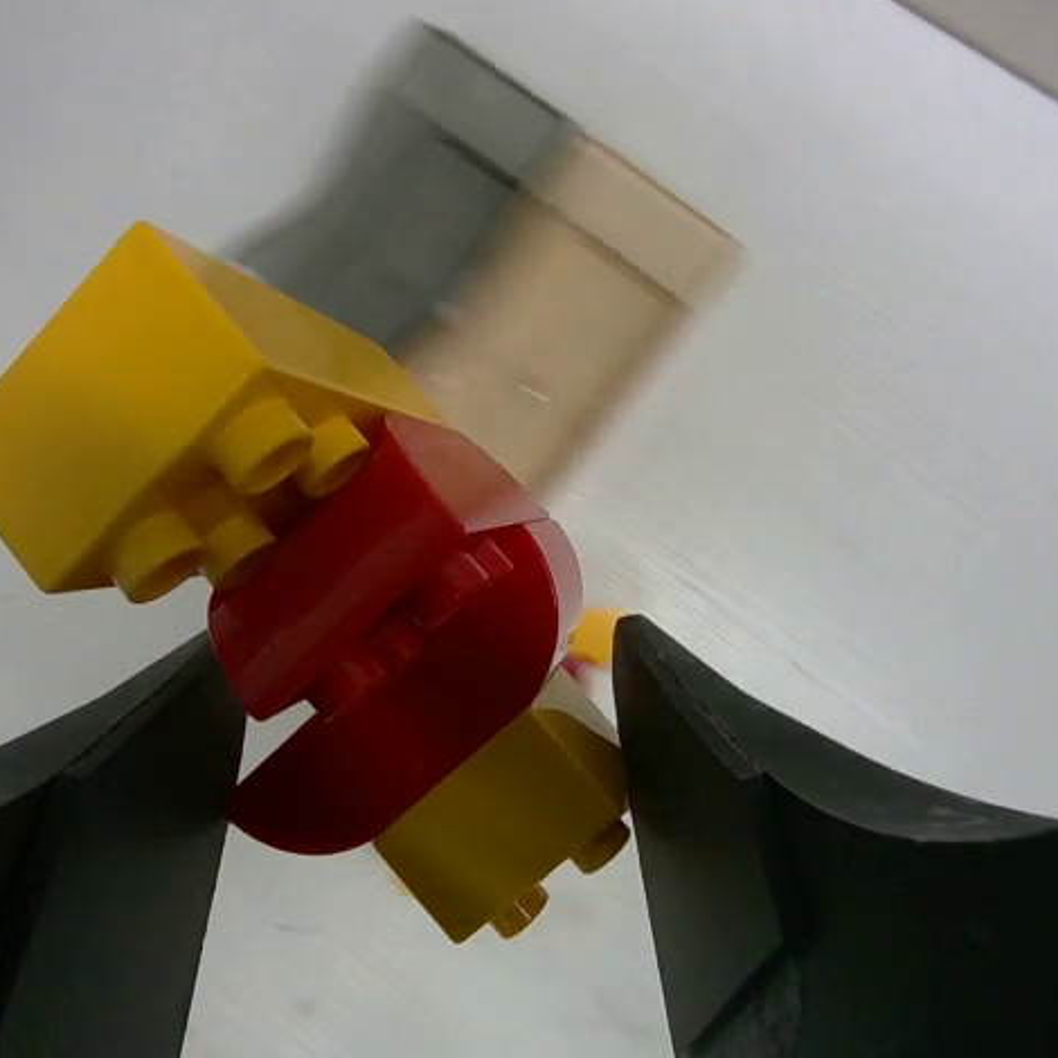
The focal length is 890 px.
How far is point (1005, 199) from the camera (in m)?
0.415
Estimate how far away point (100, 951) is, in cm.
8.7
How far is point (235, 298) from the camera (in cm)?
9.2
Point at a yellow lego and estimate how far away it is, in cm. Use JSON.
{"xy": [127, 451], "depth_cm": 8.5}
